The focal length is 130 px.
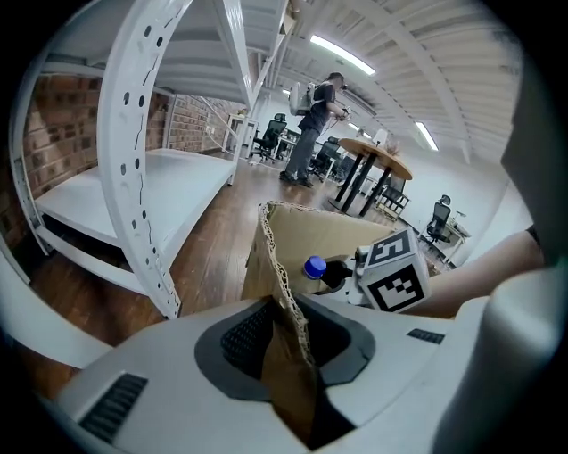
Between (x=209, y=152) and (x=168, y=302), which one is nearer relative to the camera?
(x=168, y=302)

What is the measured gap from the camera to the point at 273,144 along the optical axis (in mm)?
2729

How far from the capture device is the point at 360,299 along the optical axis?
0.142m

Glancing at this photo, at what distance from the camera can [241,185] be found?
1075 mm

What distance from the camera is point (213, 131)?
1.609 m

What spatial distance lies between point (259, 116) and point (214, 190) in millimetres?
5297

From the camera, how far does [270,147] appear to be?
9.085 ft

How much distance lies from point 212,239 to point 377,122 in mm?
5911

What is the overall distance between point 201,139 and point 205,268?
1.720 metres

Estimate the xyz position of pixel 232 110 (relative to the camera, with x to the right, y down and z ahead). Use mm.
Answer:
(-989, -2250, 2006)

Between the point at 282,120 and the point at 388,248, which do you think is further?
the point at 282,120

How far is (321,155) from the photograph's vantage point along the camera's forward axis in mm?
2862

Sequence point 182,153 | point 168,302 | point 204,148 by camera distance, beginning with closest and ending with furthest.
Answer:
point 168,302
point 182,153
point 204,148

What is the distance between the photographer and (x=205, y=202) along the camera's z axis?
15.15 inches

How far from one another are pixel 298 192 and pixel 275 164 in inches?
71.89

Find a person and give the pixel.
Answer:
[320,105]

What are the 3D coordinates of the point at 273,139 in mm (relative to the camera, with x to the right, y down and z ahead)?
(-233, -1931, 2661)

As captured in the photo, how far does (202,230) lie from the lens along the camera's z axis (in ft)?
1.615
